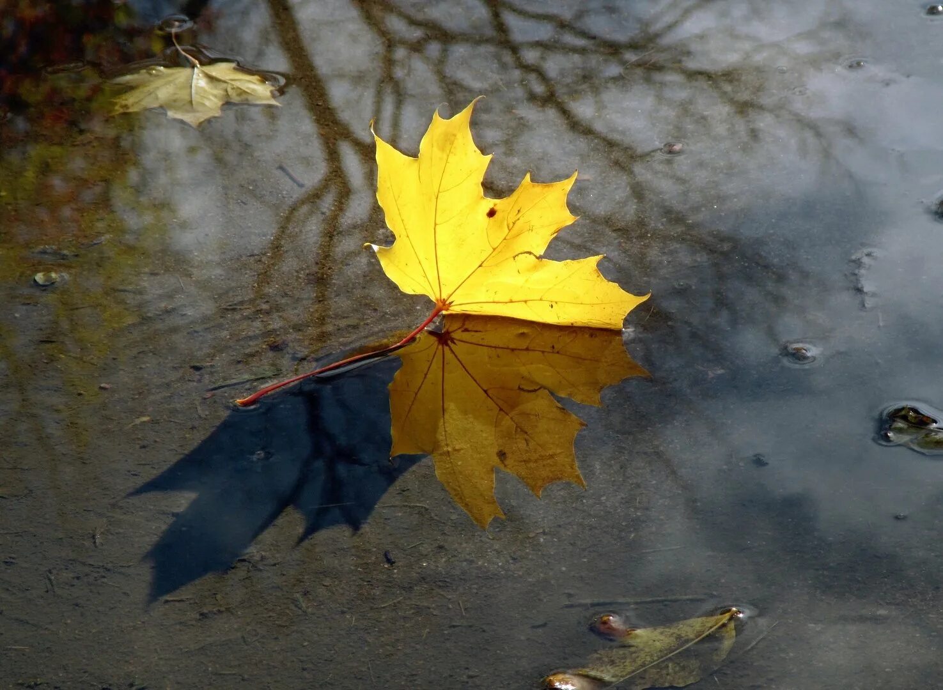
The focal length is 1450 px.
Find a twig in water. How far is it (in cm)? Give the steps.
Location: (633, 602)
Edges: (563, 605), (712, 596)
Size in pixels = √((712 - 563)² + (605 - 596)²) = 149 px
True size ≈ 5.3 cm
Depth = focal length · true size / size in pixels = 1450 · 5.3 / 149 = 51.6 cm
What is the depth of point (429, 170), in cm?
59.5
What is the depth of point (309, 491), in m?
0.561
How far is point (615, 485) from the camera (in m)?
0.554
